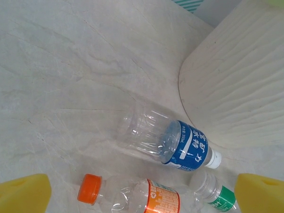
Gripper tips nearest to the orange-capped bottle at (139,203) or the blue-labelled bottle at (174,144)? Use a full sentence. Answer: For the orange-capped bottle at (139,203) versus the blue-labelled bottle at (174,144), the item nearer the tool tip is the orange-capped bottle.
